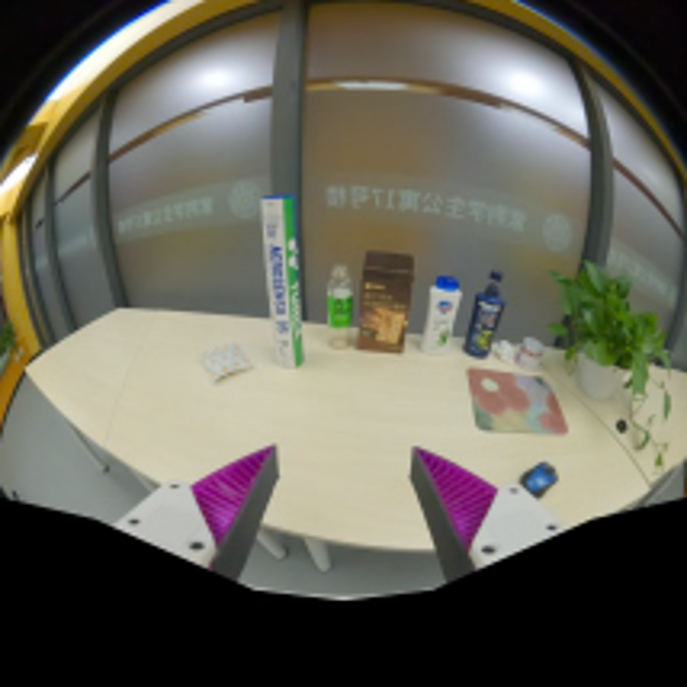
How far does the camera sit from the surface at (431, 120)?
Around 547 mm
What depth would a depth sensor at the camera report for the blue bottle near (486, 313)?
Around 629 mm
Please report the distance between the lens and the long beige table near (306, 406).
Around 564 mm
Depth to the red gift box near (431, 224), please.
Not in the image
